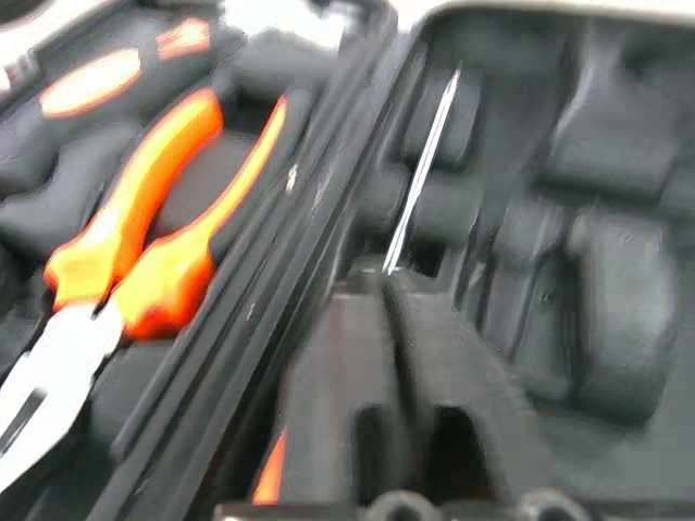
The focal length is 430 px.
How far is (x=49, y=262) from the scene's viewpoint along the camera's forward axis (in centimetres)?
11.3

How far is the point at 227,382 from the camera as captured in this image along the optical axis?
0.092 m

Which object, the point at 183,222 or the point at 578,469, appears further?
the point at 183,222

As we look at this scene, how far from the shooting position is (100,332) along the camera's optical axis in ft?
0.337

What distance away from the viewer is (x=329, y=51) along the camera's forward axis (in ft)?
0.586

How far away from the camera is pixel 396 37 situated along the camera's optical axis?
0.175 metres

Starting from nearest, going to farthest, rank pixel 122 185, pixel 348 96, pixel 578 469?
pixel 578 469 → pixel 122 185 → pixel 348 96

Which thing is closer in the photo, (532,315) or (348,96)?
(532,315)

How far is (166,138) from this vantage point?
0.462ft

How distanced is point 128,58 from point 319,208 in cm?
11.3

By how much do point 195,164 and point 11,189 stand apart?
5.7 cm

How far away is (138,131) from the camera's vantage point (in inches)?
5.92

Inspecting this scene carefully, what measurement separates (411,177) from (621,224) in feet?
0.198

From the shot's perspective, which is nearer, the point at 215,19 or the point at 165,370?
the point at 165,370

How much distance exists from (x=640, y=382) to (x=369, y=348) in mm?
69

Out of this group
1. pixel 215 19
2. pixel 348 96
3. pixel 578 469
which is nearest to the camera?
pixel 578 469

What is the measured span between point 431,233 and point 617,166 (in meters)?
0.065

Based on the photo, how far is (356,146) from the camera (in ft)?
0.448

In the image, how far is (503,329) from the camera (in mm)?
102

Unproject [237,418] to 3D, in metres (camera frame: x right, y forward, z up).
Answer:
(-0.023, 0.090, -0.033)

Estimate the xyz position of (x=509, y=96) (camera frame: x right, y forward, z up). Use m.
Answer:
(0.061, 0.161, 0.062)

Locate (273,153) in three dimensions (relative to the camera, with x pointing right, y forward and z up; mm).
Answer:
(-23, 137, 34)

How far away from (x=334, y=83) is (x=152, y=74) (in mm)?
71
